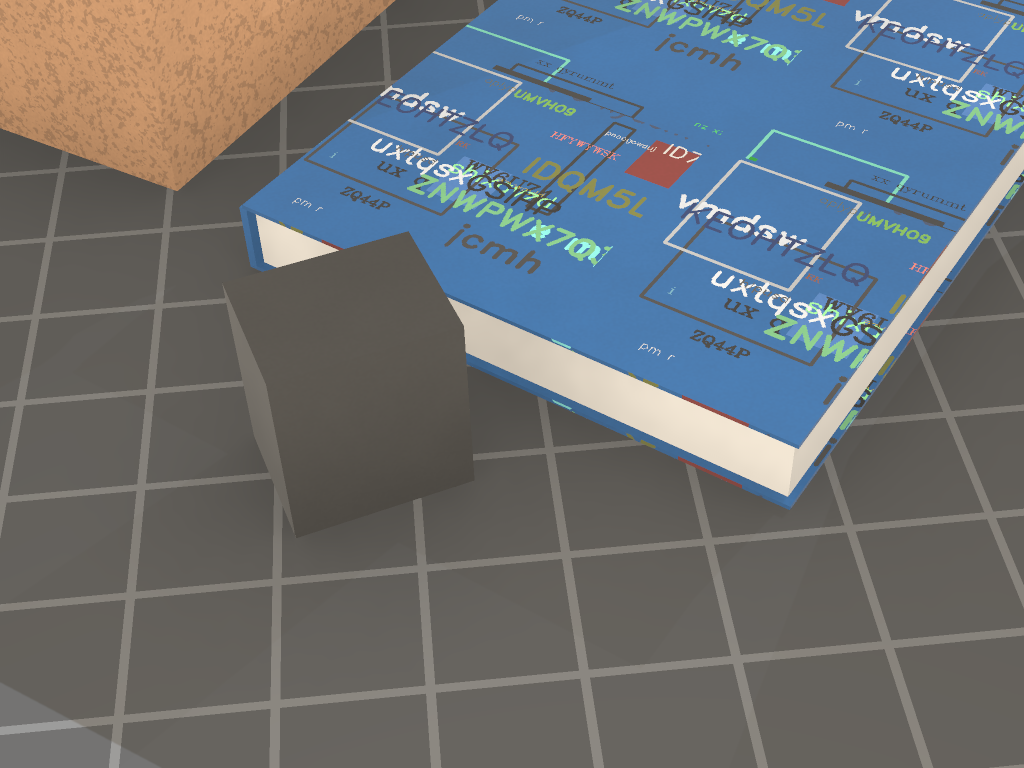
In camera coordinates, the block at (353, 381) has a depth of 275mm.
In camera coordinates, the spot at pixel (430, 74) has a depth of 374mm.
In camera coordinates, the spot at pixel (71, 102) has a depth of 373mm.
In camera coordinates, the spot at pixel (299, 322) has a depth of 279mm.
